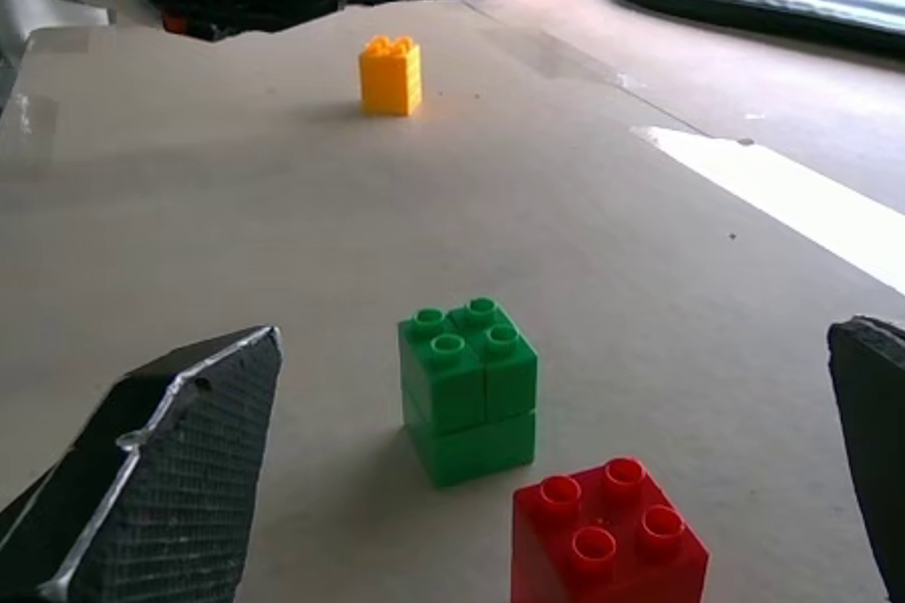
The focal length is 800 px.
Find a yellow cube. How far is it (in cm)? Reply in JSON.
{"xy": [391, 75], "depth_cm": 48.0}
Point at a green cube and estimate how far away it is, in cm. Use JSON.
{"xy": [467, 386], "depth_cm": 21.1}
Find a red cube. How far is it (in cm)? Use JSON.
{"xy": [604, 577], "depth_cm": 15.3}
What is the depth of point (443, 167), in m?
0.42
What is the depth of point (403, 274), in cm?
32.4
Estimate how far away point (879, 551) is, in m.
0.09
